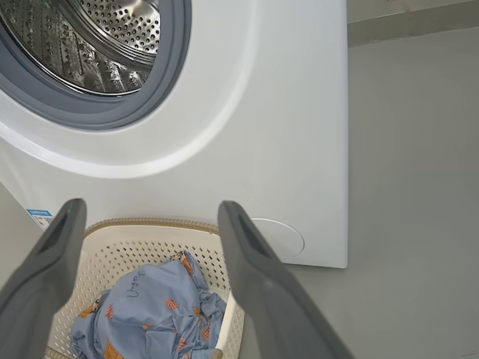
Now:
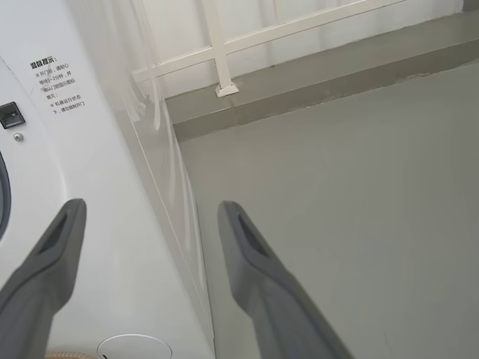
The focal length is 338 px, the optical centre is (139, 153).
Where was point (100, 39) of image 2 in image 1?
out of view
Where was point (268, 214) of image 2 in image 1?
[436, 138]
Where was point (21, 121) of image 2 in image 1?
out of view
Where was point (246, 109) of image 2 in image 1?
[422, 17]
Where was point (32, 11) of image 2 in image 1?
out of view
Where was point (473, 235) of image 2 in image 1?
out of view
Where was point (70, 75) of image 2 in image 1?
out of view
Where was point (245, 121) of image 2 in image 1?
[417, 32]
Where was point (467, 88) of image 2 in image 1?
out of view
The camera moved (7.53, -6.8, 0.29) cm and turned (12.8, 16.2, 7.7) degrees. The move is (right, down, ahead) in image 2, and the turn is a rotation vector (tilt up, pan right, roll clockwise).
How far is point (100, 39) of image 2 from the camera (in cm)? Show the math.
Match in image 1: out of view, so can't triangulate
Estimated depth ~ 30.8 cm
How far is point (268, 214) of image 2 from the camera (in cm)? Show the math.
Match in image 1: (436, 138)
Lens distortion: too large to triangulate
Estimated depth ~ 69.6 cm
